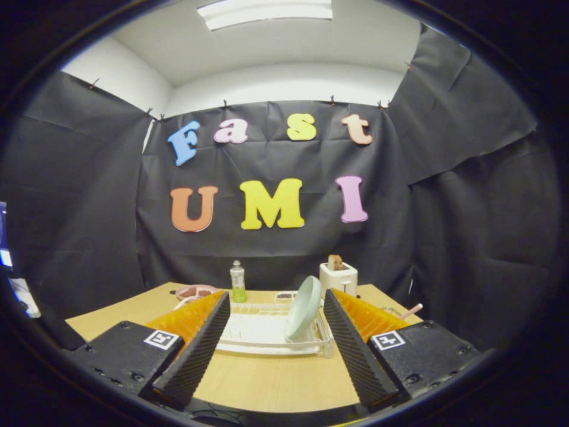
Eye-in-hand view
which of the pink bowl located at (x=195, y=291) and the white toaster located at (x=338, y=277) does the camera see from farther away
pink bowl
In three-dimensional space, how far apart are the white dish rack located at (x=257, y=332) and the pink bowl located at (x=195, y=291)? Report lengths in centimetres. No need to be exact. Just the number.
49
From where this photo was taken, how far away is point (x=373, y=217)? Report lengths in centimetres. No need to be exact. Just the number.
109
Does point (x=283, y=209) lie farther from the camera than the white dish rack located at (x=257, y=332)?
Yes.
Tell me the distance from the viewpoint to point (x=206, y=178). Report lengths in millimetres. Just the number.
1089
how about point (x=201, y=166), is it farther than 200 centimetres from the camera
No.
